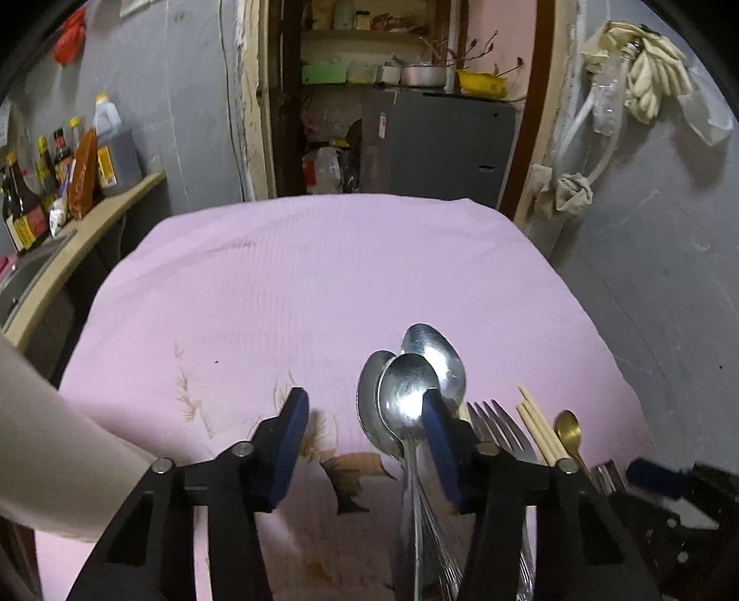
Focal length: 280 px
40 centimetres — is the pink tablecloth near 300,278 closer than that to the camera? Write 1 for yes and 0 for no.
1
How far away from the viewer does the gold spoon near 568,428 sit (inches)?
5.3 inches
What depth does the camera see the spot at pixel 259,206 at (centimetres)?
27.5 centimetres
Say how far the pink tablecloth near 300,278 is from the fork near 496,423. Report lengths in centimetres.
16.6 centimetres
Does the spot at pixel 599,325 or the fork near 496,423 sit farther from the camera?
The spot at pixel 599,325
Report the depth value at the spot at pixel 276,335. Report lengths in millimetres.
174 millimetres
